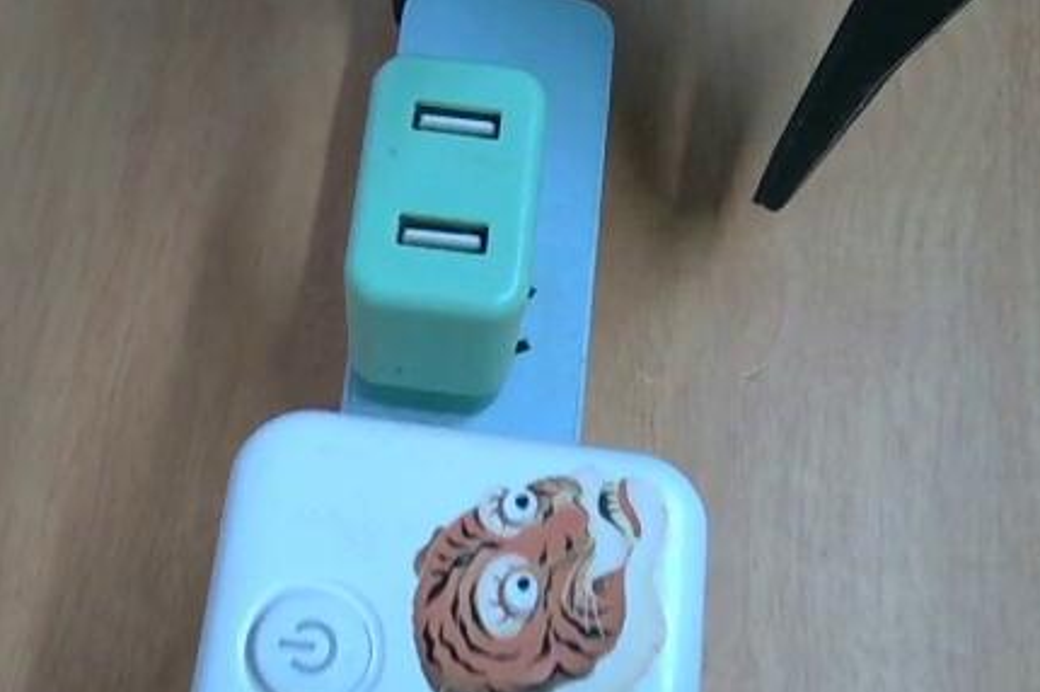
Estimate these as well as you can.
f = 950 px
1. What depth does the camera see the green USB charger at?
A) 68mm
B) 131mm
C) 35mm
B) 131mm
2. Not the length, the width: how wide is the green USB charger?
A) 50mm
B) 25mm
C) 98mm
B) 25mm
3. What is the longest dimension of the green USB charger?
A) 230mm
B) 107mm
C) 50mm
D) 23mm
C) 50mm
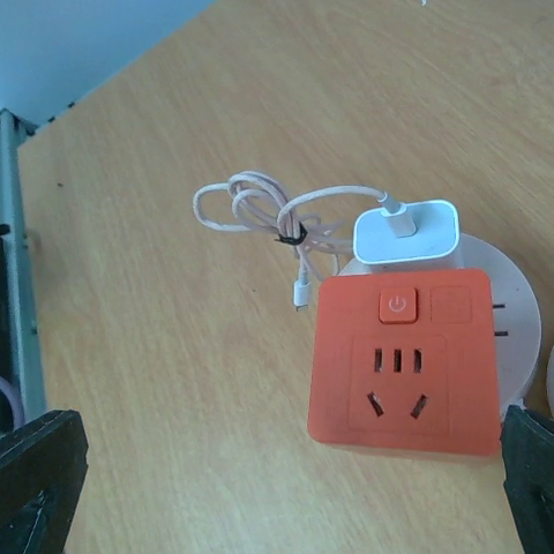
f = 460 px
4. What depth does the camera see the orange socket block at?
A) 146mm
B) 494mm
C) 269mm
A) 146mm
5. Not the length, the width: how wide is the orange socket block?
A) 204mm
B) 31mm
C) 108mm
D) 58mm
D) 58mm
